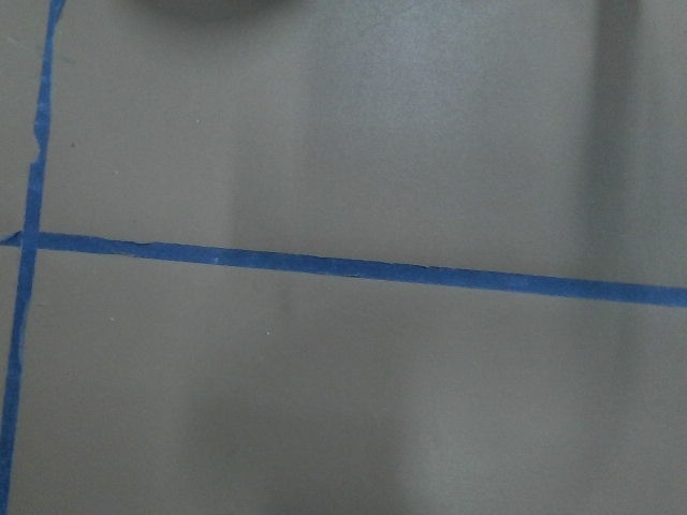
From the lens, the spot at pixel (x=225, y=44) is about 11 inches away.
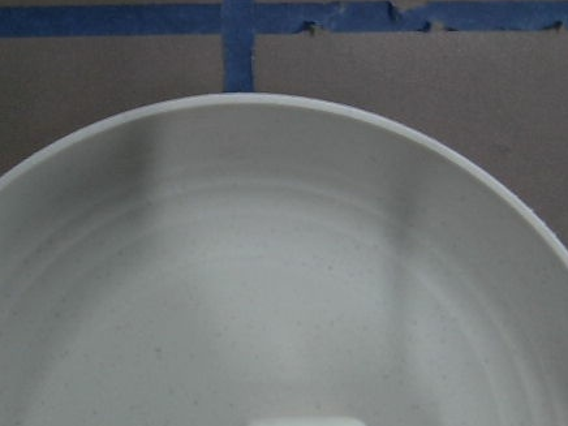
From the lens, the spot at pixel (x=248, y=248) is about 7 inches away.
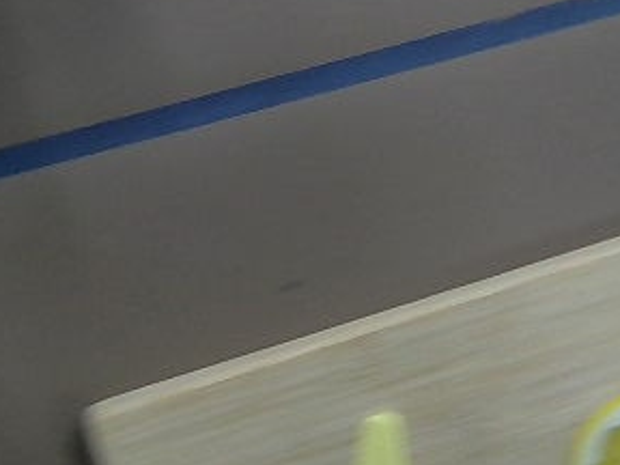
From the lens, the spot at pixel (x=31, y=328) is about 13 inches away.
